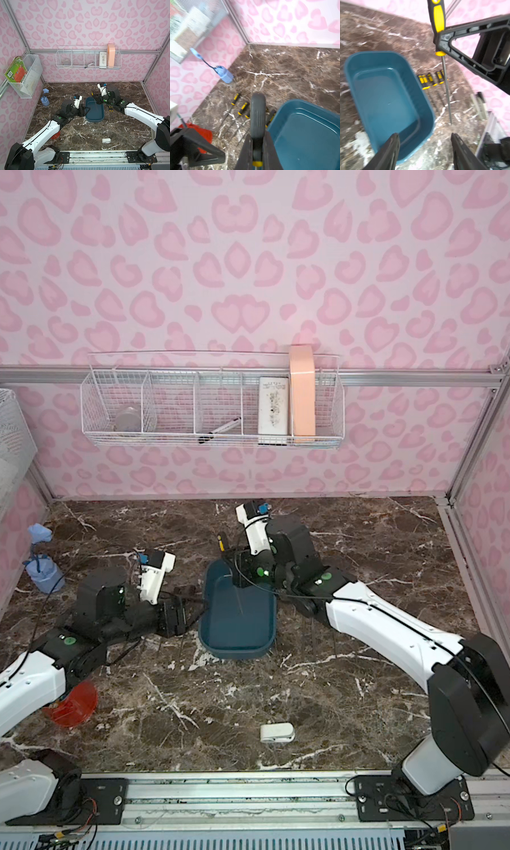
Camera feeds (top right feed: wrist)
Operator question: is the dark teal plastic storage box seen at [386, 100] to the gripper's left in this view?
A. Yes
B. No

A

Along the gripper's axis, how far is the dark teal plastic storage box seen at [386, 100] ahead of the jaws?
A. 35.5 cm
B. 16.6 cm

B

